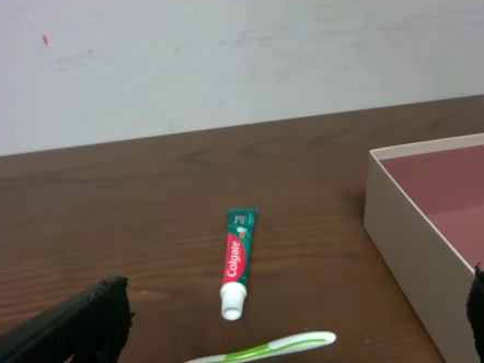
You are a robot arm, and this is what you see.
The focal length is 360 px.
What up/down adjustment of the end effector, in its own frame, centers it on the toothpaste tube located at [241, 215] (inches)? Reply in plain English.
The up/down move of the end effector in its own frame that lines it up with the toothpaste tube located at [241, 215] is 5.7in down.
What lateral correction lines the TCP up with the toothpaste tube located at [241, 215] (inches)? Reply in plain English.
The lateral shift required before the jaws line up with the toothpaste tube located at [241, 215] is 2.2in to the left.
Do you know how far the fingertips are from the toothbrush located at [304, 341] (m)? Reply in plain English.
The gap between the jaw tips and the toothbrush located at [304, 341] is about 0.189m.
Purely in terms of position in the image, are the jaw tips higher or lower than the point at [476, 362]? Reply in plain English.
The jaw tips are higher in the image.
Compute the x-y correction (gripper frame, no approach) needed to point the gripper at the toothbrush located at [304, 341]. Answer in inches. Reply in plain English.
The alignment correction needed for the toothbrush located at [304, 341] in gripper coordinates is 0.4in to the right and 6.2in down.
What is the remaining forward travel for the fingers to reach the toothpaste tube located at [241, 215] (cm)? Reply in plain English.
Measured along the approach axis, the fingertips are short of the toothpaste tube located at [241, 215] by 25.0cm.
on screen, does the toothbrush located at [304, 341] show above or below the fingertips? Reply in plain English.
The toothbrush located at [304, 341] appears below the fingertips in the photo.
